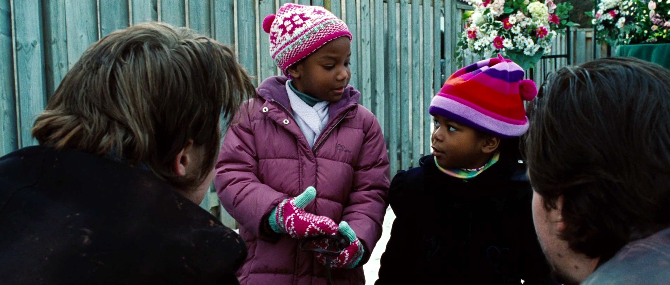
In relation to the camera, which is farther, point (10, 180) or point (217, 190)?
point (217, 190)

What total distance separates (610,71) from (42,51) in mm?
3419

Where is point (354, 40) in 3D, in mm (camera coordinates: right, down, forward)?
(184, -952, 6062)

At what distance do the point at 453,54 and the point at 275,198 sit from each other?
5.80 metres

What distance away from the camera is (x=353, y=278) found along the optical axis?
7.87ft

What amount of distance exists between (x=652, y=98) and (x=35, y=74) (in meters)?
3.45

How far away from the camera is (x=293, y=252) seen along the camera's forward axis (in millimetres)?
2309

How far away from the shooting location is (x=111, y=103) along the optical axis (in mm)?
1334

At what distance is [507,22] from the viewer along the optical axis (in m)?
5.68

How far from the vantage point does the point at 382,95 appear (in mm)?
6449

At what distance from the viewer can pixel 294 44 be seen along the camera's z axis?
98.4 inches

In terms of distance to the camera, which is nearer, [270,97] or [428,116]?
[270,97]

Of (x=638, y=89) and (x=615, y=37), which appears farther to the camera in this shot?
(x=615, y=37)

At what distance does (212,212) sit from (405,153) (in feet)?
8.91

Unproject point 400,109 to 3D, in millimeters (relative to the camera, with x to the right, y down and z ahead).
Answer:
(688, -353, 6875)

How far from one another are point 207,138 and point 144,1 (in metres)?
3.05

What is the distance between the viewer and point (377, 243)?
4.95 m

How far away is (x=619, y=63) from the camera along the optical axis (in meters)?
1.23

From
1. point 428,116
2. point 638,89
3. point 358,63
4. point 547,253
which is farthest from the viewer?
point 428,116

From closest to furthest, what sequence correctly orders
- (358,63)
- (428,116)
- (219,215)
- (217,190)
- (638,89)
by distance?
(638,89), (217,190), (219,215), (358,63), (428,116)

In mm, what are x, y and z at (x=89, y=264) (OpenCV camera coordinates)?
(-443, 221, 1174)

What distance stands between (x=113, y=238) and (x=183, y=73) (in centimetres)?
38

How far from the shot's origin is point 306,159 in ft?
7.83
